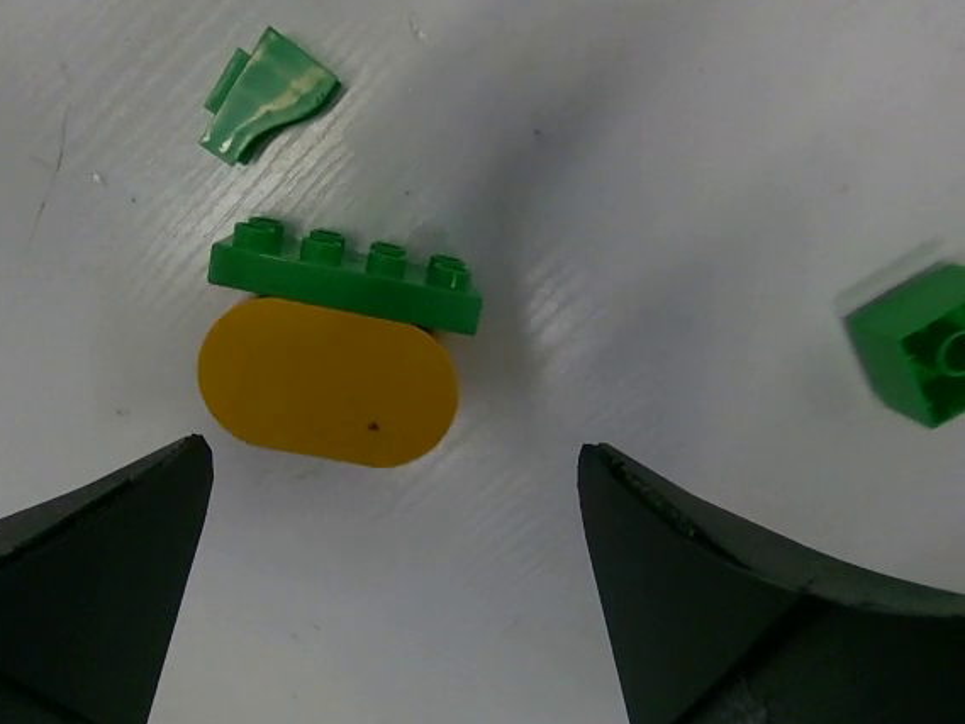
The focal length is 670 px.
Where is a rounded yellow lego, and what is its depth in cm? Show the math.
Pixel: (307, 380)
Edges: (198, 358), (455, 409)
Size in pixels = sqrt((455 - 198)^2 + (409 - 358)^2) = 262 px
Actual size: about 6.2 cm
Distance = focal length * actual size / size in pixels = 670 * 6.2 / 262 = 15.9 cm
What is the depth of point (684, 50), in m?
0.167
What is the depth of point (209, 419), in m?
0.194
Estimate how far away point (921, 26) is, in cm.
16.8
